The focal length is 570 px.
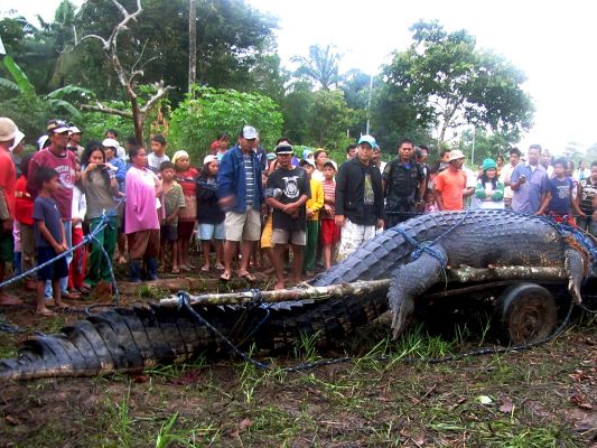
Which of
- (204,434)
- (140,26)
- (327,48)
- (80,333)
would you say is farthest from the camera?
(327,48)

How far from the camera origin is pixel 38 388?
2.86 meters

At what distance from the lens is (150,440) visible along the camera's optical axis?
2.49 metres

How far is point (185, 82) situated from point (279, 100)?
5464 mm

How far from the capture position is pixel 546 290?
4205 mm

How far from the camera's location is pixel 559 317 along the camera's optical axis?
4756mm

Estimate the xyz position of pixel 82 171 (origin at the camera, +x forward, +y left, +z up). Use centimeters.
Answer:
(578, 218, 52)

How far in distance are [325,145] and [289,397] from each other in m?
24.0

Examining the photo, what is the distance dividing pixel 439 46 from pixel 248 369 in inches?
835

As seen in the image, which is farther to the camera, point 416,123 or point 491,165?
point 416,123

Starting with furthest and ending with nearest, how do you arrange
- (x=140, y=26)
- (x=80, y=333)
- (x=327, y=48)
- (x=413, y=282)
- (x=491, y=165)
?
(x=327, y=48) → (x=140, y=26) → (x=491, y=165) → (x=413, y=282) → (x=80, y=333)

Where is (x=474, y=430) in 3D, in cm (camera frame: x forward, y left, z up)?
(274, -85, -100)

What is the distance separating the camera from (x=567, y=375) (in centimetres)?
352

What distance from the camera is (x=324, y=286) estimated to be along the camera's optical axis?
3894 millimetres

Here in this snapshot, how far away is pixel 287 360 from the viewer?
3666 millimetres

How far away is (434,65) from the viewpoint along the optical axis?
22.5m

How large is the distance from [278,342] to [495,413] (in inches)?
55.1

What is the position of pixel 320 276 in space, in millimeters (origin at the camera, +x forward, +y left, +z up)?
(4165, -164, -381)

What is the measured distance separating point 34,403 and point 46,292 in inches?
106

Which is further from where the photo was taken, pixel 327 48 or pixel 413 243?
pixel 327 48

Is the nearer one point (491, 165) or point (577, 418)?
point (577, 418)

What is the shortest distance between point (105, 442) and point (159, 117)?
12855mm

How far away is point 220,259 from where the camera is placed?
23.1ft
